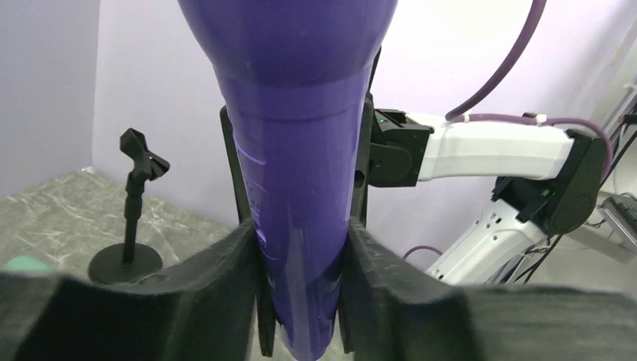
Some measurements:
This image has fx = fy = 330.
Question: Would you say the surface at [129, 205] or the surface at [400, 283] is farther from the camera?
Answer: the surface at [129, 205]

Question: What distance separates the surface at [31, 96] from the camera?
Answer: 59.7 centimeters

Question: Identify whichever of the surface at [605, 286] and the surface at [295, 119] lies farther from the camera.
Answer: the surface at [605, 286]

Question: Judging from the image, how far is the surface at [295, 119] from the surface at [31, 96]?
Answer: 75.9 centimeters

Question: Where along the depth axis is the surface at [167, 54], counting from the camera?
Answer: 67.9 centimeters

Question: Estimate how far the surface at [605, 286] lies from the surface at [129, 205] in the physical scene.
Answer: 114.0 centimeters

